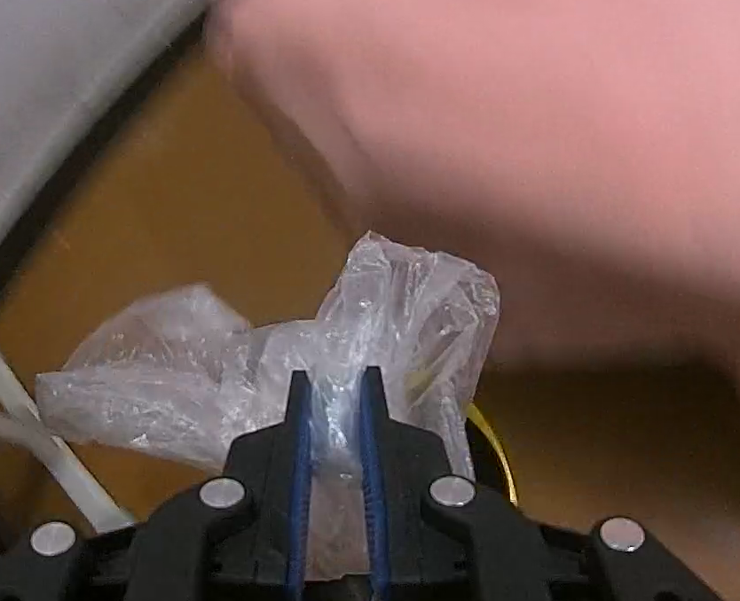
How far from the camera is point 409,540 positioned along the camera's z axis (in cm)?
8.0

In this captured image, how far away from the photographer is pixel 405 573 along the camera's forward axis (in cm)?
7.3

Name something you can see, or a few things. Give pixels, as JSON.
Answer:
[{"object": "plastic bag", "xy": [243, 369]}]

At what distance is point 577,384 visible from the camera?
451 mm

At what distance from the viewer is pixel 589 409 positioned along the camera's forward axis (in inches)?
17.43

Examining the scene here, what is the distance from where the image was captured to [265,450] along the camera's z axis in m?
0.099

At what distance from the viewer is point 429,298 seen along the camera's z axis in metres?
0.136

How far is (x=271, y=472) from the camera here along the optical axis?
9.3cm
